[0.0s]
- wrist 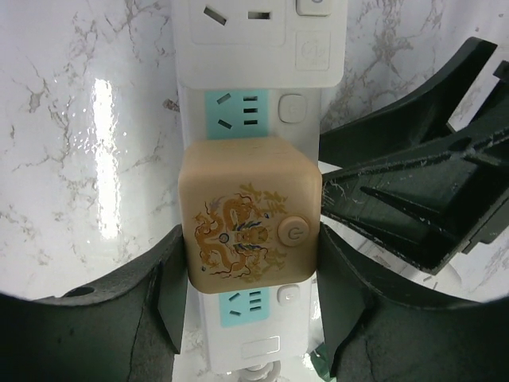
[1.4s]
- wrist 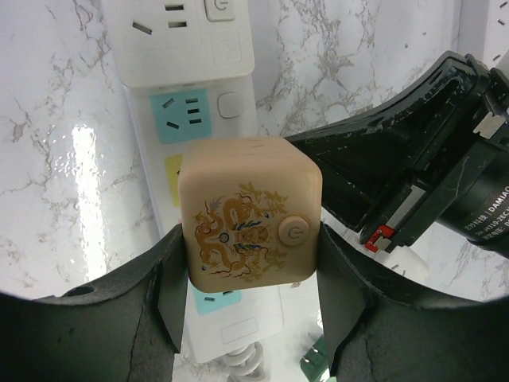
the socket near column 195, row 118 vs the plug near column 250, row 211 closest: the plug
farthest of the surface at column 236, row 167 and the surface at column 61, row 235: the surface at column 61, row 235
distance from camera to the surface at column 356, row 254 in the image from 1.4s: 10.3 cm
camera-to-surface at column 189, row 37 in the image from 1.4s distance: 17.7 cm
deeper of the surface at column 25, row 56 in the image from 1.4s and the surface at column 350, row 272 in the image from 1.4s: the surface at column 25, row 56 in the image from 1.4s
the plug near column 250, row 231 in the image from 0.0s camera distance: 12.2 cm
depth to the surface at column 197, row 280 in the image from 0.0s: 12.5 cm
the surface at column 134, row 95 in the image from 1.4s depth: 18.0 cm
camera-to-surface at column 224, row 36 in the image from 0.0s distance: 13.8 cm
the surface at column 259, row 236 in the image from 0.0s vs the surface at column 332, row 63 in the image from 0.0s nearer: the surface at column 259, row 236 in the image from 0.0s
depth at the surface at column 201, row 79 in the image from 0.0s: 14.3 cm
